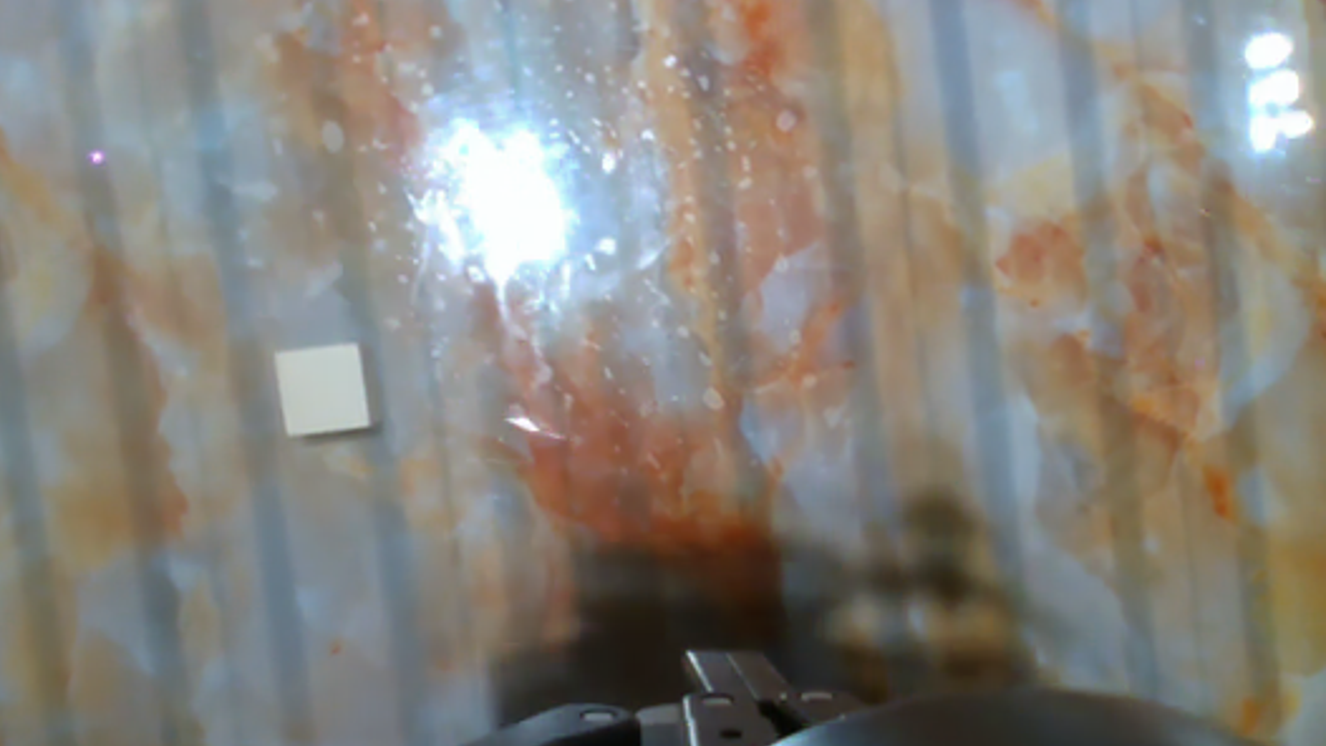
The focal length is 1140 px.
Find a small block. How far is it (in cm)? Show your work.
Pixel: (321, 371)
Edges: (279, 397), (364, 384)
Size in the image = √((364 - 279)² + (397 - 384)²) = 86 px
True size ≈ 3.0 cm
Distance = focal length · true size / size in the image = 1140 · 3.0 / 86 = 39.8 cm
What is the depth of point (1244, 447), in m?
0.423
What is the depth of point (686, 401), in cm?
42.6
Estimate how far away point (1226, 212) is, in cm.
41.9
